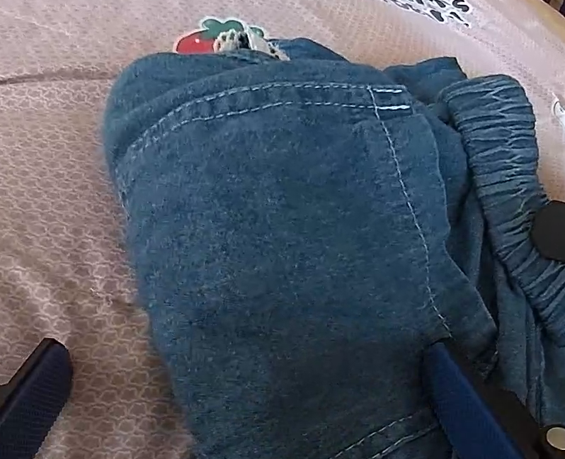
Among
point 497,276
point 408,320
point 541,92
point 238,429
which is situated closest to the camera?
point 238,429

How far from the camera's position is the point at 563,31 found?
0.67 m

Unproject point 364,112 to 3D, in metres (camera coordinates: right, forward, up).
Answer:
(0.023, 0.117, 0.032)

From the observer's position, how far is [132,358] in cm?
11.0

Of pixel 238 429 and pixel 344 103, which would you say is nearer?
pixel 238 429

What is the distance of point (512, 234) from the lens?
134 mm

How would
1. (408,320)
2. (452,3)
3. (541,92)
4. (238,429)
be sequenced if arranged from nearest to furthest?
(238,429), (408,320), (541,92), (452,3)

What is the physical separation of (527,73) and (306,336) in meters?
0.38

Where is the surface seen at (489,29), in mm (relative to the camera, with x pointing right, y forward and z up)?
(218, 381, 204)

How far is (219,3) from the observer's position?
233 mm

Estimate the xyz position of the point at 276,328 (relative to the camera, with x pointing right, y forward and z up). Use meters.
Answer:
(-0.001, 0.096, -0.022)

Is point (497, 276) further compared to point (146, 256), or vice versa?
point (497, 276)

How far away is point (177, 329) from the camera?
3.72 inches

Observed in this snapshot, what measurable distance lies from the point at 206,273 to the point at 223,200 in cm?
1.7

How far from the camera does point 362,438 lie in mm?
93

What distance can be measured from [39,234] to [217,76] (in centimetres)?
7.1

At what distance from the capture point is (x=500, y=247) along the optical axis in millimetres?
135

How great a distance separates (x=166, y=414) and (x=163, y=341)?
0.02 meters

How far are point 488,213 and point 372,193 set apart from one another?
0.05 m

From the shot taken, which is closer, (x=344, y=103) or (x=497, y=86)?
(x=344, y=103)

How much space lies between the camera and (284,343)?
9.6cm

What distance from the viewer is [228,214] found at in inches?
3.92
